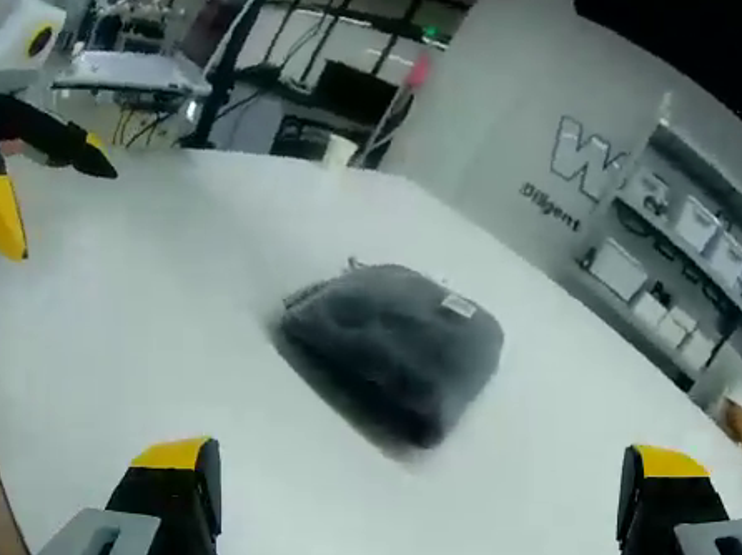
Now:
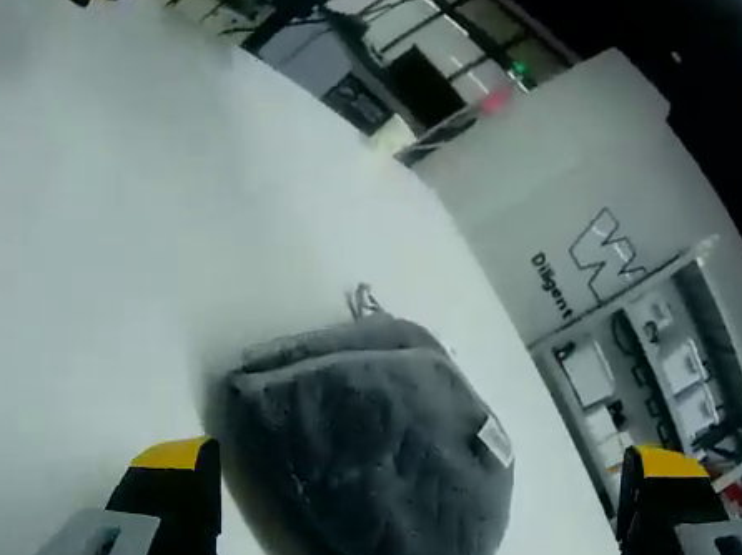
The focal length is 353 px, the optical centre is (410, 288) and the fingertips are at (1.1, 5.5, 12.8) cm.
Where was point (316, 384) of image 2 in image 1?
[322, 301]
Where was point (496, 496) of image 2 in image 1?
[472, 335]
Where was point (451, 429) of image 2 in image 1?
[420, 304]
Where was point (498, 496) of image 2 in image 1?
[471, 337]
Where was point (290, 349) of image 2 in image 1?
[305, 291]
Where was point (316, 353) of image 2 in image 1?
[320, 287]
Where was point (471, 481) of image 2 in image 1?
[443, 329]
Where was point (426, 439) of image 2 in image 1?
[401, 311]
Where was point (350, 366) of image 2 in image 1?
[339, 287]
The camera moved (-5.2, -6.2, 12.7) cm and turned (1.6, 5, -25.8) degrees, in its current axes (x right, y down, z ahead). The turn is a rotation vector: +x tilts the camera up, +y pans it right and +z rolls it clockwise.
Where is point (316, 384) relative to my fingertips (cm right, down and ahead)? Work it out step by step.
Same point in image 1: (322, 301)
Lens distortion: small
With the camera's turn undone = (322, 301) rotated by (-1.6, -5, 25.8) degrees = (291, 263)
Disparity in y = 263 - 384 = -121 px
Pixels from centre = 263 - 288 = -25 px
Depth = (focal length · move down - pixels from centre · move ahead) / disparity = (353 · (-6.2) - (-25) · 12.7) / (-121) = (-2188.6 - (-317.5)) / (-121) = -1871.1 / (-121) = 15.5 cm
Right of the camera ≈ -4.4 cm
Down from the camera ≈ 4.5 cm
From the fingertips = (right, down, depth) - fingertips = (-4.4, 4.5, 15.5) - (1.1, 5.5, 12.8) = (-5.5, -1.0, 2.7) cm
Would the fingertips close on that exact spot? no
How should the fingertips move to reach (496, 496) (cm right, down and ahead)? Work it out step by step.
Same point in image 1: (472, 335)
Lens distortion: too large to triangulate
Depth ≈ 18.2 cm
Right of the camera ≈ 5.2 cm
Down from the camera ≈ 12.6 cm
From the fingertips = (right, down, depth) - fingertips = (5.2, 12.6, 18.2) - (1.1, 5.5, 12.8) = (4.1, 7.1, 5.4) cm
Would the fingertips close on that exact spot? no
